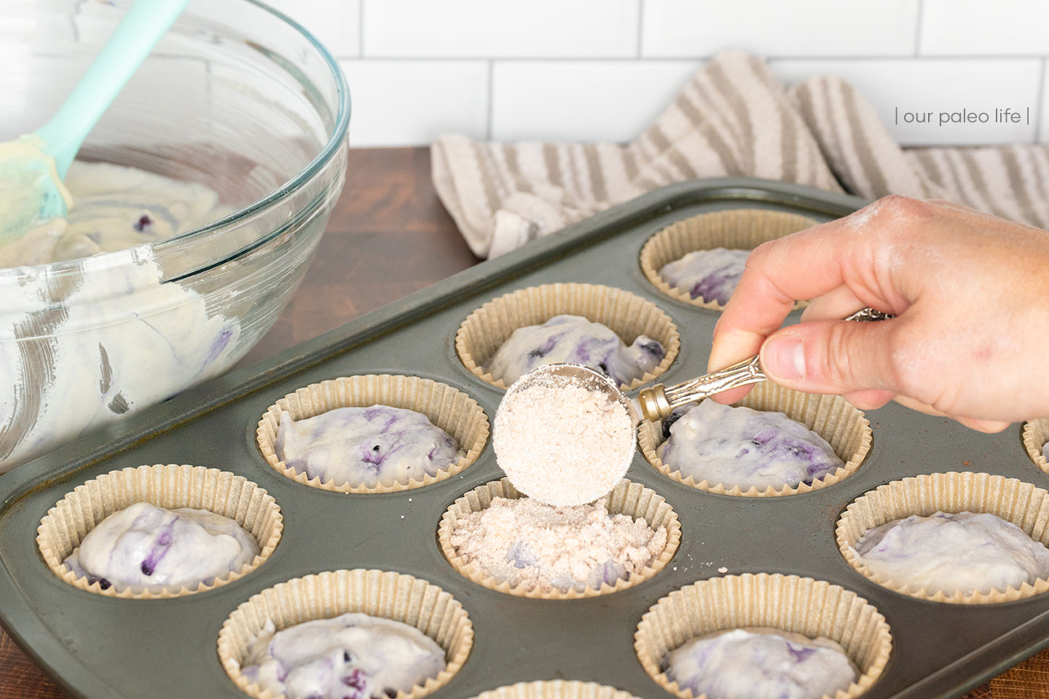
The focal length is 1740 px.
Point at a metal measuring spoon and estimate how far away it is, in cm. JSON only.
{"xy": [676, 393], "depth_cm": 49.6}
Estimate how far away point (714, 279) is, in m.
0.638
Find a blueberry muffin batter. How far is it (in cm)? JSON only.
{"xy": [161, 548], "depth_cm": 49.4}
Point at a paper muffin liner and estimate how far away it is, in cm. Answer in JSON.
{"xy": [159, 495], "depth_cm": 52.0}
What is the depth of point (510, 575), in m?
0.493
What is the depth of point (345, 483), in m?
0.522
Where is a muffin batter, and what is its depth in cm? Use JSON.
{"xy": [556, 544], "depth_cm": 50.2}
